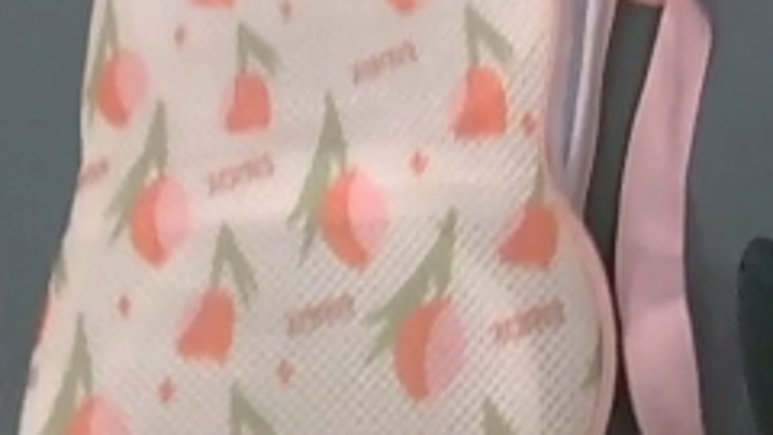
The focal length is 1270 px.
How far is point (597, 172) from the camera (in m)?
0.413
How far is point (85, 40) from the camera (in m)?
0.480
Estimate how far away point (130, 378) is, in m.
0.394
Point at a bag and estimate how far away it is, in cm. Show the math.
Pixel: (330, 362)
Opposite edges: (76, 197), (682, 303)
Size in pixels = √((682 - 76)² + (303 - 197)²) = 615 px
True size ≈ 19.7 cm
Distance = focal length × true size / size in pixels = 1270 × 19.7 / 615 = 40.7 cm
